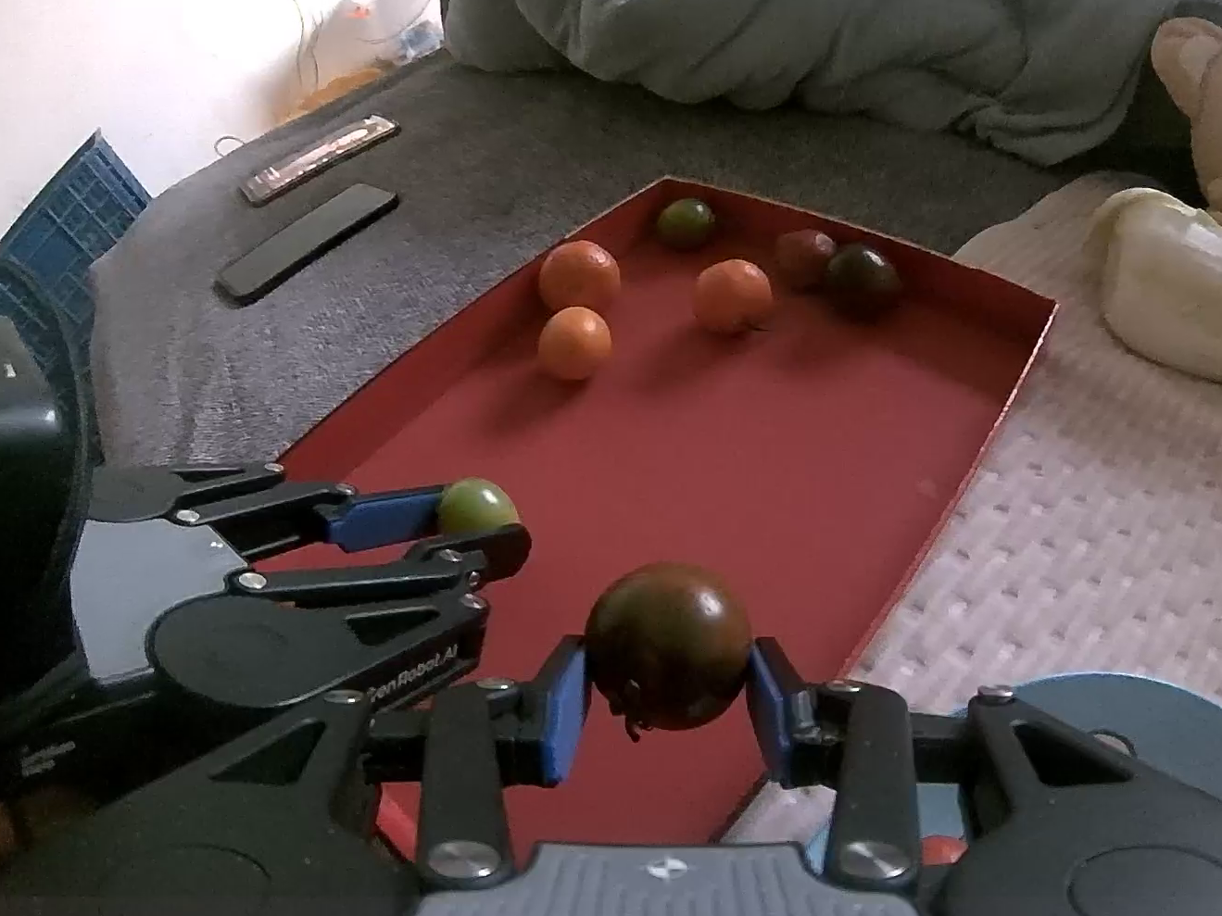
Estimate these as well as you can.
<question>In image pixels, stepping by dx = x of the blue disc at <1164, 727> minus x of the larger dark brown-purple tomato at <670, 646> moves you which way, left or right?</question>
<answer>right</answer>
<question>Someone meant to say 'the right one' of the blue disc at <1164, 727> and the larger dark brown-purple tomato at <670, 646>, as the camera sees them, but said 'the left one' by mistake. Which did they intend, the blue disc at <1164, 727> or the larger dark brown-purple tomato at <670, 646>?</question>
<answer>the blue disc</answer>
